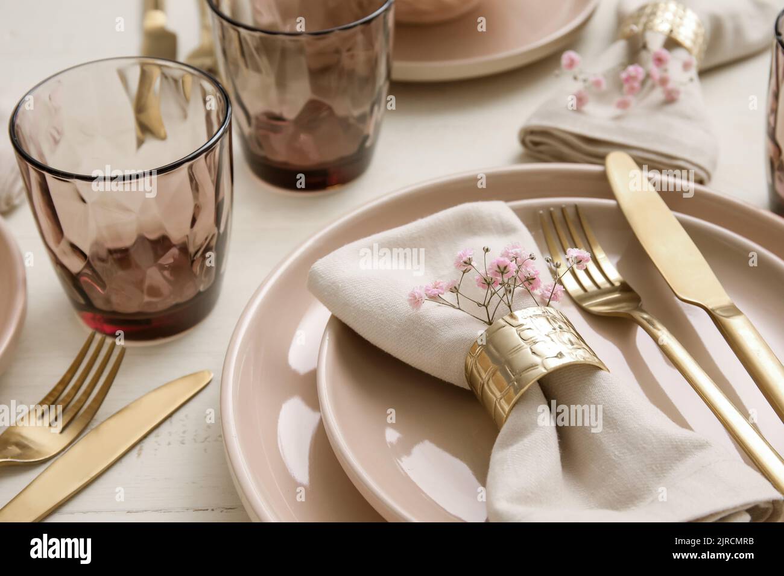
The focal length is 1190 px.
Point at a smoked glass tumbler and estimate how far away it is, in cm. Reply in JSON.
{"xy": [131, 189], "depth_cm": 44.9}
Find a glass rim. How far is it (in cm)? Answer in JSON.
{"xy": [132, 175], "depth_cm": 44.0}
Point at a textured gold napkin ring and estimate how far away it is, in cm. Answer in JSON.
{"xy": [522, 356], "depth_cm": 40.8}
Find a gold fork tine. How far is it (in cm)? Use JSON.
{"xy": [97, 397], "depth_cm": 45.7}
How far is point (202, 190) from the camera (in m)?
0.467
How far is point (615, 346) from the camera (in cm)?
46.0
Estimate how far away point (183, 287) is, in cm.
48.4
